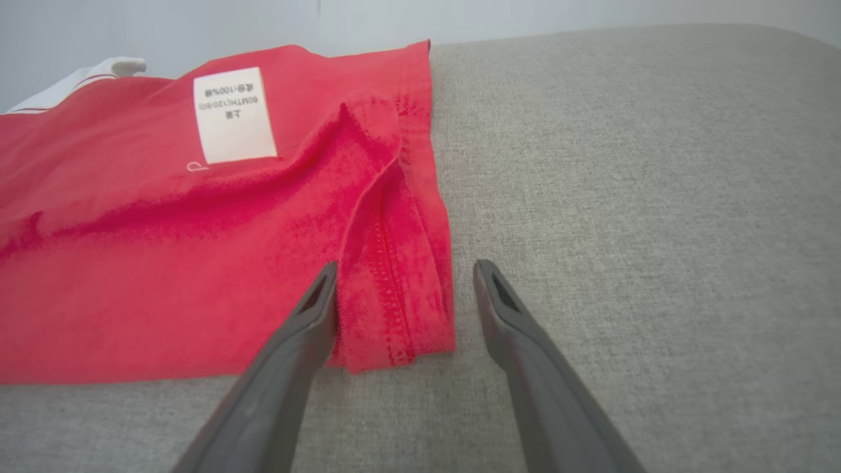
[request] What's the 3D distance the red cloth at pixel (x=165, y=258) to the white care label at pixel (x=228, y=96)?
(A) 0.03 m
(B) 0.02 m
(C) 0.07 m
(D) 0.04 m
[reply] C
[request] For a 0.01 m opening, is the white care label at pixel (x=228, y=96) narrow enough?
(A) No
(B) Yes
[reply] A
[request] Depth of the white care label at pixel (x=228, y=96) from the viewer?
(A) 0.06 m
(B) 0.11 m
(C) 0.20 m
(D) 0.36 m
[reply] B
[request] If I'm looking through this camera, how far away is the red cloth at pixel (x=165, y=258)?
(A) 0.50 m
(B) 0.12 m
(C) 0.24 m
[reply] B
